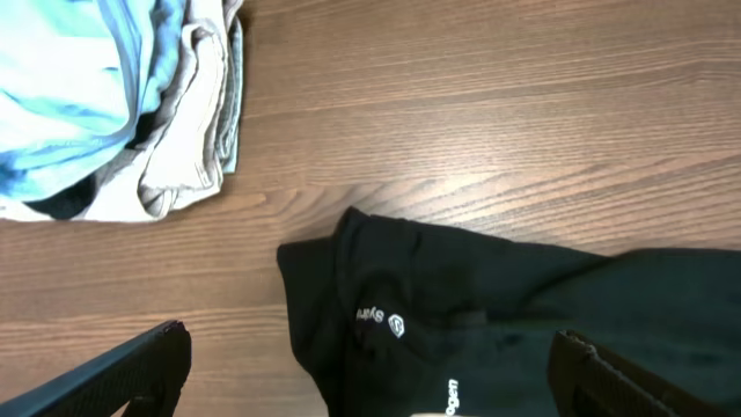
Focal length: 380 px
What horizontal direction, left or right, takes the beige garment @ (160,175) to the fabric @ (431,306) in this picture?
right
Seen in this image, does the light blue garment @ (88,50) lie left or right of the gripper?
left
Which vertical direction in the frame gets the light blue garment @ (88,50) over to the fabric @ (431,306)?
down
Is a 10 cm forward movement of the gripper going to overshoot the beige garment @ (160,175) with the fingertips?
no
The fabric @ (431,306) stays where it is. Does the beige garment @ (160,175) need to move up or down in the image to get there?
down
